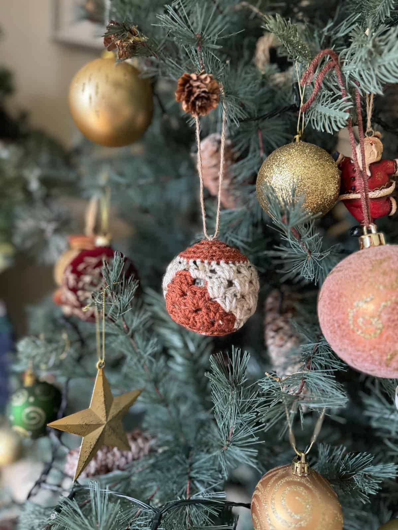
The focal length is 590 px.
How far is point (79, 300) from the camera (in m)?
0.491
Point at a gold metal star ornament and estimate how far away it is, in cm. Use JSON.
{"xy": [99, 421], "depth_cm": 41.5}
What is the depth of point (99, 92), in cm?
45.9
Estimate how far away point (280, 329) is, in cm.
49.7
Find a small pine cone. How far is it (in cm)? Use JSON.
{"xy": [282, 334], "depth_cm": 49.3}
